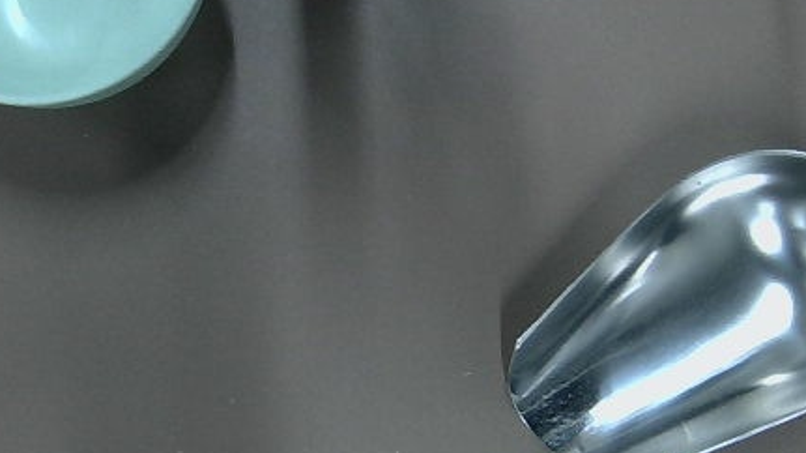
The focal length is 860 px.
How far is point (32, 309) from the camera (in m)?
0.364
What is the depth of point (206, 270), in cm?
36.1
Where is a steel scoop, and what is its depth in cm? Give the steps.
Location: (741, 306)
Edges: (668, 193), (763, 427)
Apparent span = √((763 - 668)² + (427 - 193)²) = 253 px
Real span ≈ 9.5 cm
Depth = focal length · real span / apparent span = 860 · 9.5 / 253 = 32.3 cm
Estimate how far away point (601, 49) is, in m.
0.354
